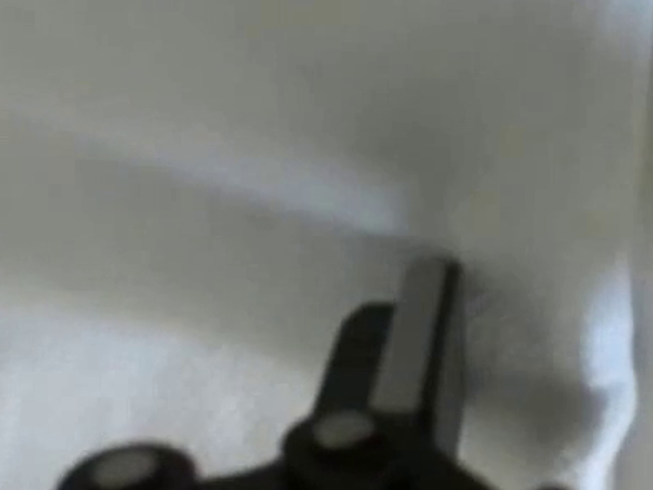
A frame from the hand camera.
Quick check: how far is the spot at pixel column 492, row 256 from the spot at pixel column 115, row 147? I need it in centimeters. A rough figure will do.
5 cm
depth from camera for the spot at pixel column 115, row 147
I need it in centimeters. A rough figure will do.
15 cm
How much distance separates the camera from the spot at pixel column 323, row 102? I need it in centimeters. A rough figure will do.
15 cm
Which is the far one, the spot at pixel column 67, row 235 or the spot at pixel column 427, row 12?
the spot at pixel column 67, row 235
Camera-to-spot at pixel column 492, row 256 range? I need it in centimeters. A rough figure will do.
15 cm
Report the point-to-point distance between the spot at pixel column 427, row 12 and the spot at pixel column 457, row 293. I need it in centimeters. A rough figure will do.
3 cm
Tell me the distance from the camera to the spot at pixel column 210, row 77. I need it in centimeters. A rough figure will do.
15 cm
